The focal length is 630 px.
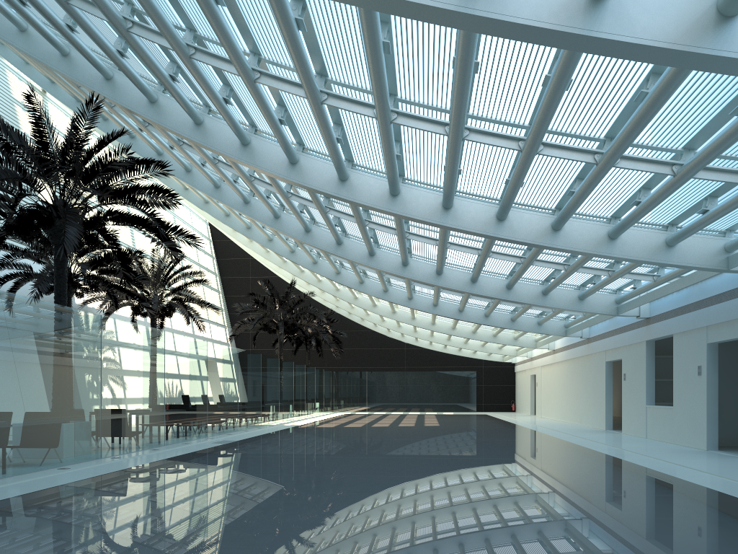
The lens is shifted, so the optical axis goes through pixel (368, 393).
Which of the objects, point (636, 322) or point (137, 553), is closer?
point (137, 553)

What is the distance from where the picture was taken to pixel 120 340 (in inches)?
484

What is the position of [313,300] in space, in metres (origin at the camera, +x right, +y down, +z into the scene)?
(-3.73, -6.32, 42.50)

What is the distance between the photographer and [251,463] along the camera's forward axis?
1120cm

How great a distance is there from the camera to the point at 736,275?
11.9 m

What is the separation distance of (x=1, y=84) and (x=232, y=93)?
16.7m

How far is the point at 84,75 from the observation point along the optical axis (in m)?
11.6

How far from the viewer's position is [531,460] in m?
11.7

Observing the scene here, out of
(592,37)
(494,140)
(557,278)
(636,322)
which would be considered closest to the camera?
(592,37)

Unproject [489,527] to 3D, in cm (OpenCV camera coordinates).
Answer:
(112, 124, 582)

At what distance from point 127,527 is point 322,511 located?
6.34 ft

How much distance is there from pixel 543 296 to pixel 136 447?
35.6 ft

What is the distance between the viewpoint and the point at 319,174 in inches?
441

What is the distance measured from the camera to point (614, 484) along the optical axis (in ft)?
28.3

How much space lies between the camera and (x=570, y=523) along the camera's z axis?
19.7 ft

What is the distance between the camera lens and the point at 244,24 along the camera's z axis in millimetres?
7611

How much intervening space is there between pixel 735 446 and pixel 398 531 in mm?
11736

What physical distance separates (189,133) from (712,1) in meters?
9.06

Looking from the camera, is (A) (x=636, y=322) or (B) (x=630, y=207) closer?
(B) (x=630, y=207)

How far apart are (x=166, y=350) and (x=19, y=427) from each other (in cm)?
549

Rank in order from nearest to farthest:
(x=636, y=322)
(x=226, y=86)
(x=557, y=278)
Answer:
(x=226, y=86), (x=557, y=278), (x=636, y=322)

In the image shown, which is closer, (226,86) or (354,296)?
(226,86)

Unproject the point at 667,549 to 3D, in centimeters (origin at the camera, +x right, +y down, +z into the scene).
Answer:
(238, 124, 501)
